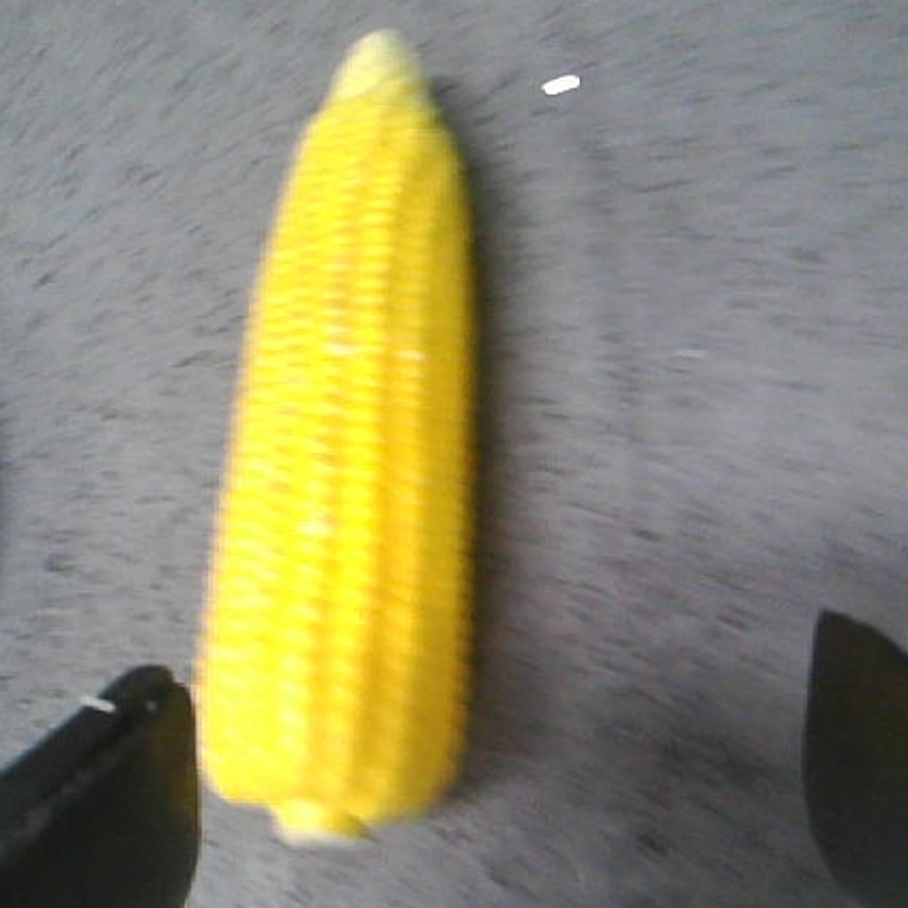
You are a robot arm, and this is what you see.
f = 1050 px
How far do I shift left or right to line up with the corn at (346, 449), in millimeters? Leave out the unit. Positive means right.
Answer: -30
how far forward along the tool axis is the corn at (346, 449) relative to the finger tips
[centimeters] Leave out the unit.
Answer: 8.8
